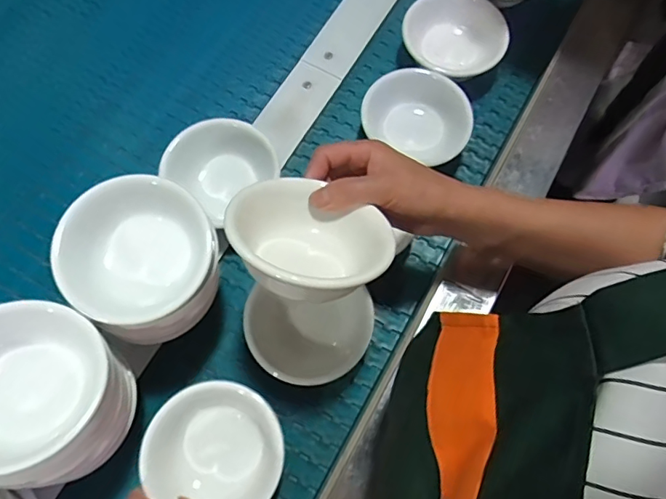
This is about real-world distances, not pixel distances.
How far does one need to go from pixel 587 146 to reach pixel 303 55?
0.404 metres

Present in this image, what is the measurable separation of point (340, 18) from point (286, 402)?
0.430m

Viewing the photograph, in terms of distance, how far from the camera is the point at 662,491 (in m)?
0.184

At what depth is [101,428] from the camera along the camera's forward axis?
375mm

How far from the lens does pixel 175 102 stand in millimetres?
565

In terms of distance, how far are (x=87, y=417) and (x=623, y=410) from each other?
32.6 centimetres

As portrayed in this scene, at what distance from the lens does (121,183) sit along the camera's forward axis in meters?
0.388

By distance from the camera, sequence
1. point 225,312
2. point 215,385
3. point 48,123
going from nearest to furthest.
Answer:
point 215,385 → point 225,312 → point 48,123

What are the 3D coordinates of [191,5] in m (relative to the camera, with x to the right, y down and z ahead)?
(-0.170, -0.295, 0.612)

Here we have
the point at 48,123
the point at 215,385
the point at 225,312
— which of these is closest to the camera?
the point at 215,385

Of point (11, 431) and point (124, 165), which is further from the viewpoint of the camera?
point (124, 165)

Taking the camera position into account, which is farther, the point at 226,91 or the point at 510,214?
the point at 226,91

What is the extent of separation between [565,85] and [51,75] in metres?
0.556

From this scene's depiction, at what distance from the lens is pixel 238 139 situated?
50.4 centimetres

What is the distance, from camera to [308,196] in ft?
1.268

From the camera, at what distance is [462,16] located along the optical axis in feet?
1.831

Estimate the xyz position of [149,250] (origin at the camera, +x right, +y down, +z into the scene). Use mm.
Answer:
(-148, 1, 418)

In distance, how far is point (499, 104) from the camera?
56.8 cm

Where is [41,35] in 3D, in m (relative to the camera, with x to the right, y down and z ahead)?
(-0.334, -0.248, 0.588)

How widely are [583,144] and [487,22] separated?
0.809ft

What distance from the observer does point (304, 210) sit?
0.389 metres

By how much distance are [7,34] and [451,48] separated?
0.507m
